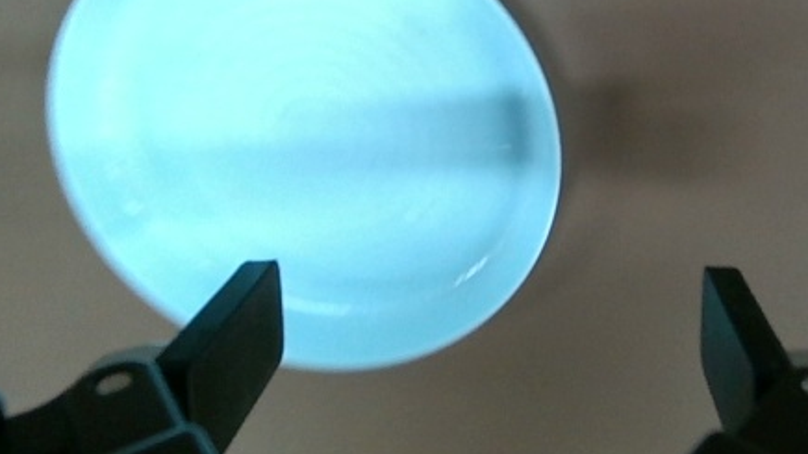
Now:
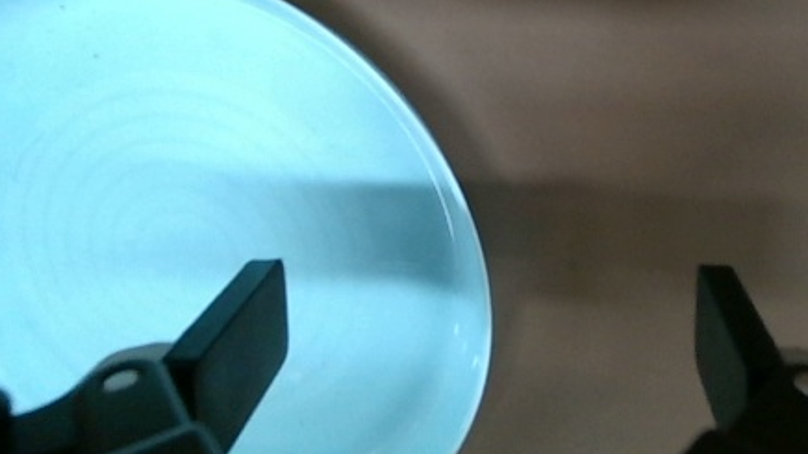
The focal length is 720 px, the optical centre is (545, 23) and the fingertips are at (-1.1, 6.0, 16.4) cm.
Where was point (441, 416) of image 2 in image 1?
[513, 256]
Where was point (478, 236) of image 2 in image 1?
[557, 124]
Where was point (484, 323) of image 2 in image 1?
[552, 189]
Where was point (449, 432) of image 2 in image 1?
[517, 269]
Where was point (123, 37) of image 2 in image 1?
out of view
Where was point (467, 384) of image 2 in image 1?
[540, 232]
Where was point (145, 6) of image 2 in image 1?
out of view
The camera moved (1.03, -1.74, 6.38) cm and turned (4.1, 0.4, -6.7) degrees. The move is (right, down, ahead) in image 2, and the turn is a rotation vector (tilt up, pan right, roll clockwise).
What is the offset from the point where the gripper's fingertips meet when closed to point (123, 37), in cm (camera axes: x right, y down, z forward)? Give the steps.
Match in image 1: out of view, so can't triangulate
Depth: about 18.9 cm
Right of the camera = (x - centre x) * depth / focal length = (123 - 545) * 18.9 / 720 = -11.1 cm
Down from the camera = (y - centre y) * depth / focal length = (37 - 23) * 18.9 / 720 = 0.4 cm
Offset = (right, down, depth) - fingertips = (-11.1, 0.4, 18.9) - (-1.1, 6.0, 16.4) = (-10.0, -5.6, 2.5) cm
Between the fingers? no
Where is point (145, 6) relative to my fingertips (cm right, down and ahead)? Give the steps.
Match in image 1: out of view, so can't triangulate
Depth: about 18.6 cm
Right of the camera = (x - centre x) * depth / focal length = (145 - 545) * 18.6 / 720 = -10.3 cm
Down from the camera = (y - centre y) * depth / focal length = (6 - 23) * 18.6 / 720 = -0.4 cm
Offset = (right, down, depth) - fingertips = (-10.3, -0.4, 18.6) - (-1.1, 6.0, 16.4) = (-9.2, -6.4, 2.2) cm
Between the fingers? no
